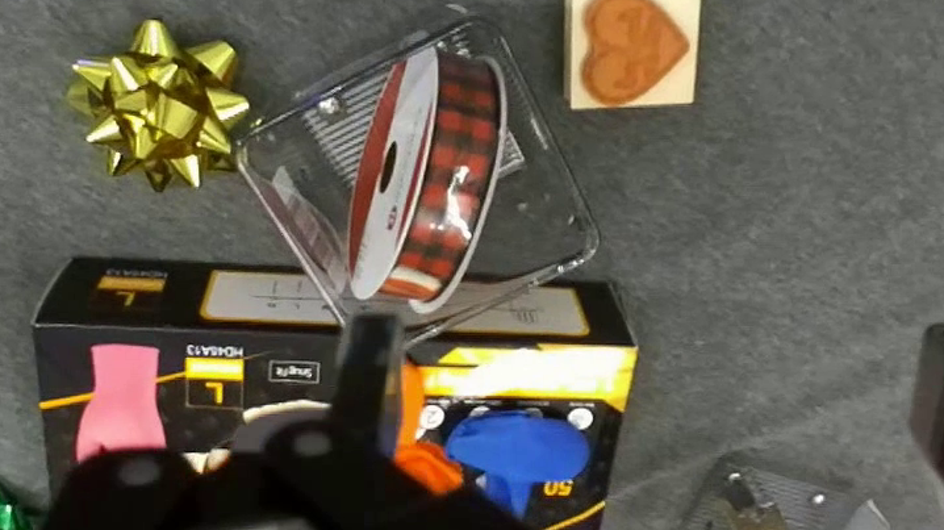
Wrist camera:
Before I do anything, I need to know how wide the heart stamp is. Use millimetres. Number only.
41
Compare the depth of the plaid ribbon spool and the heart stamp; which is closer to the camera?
plaid ribbon spool
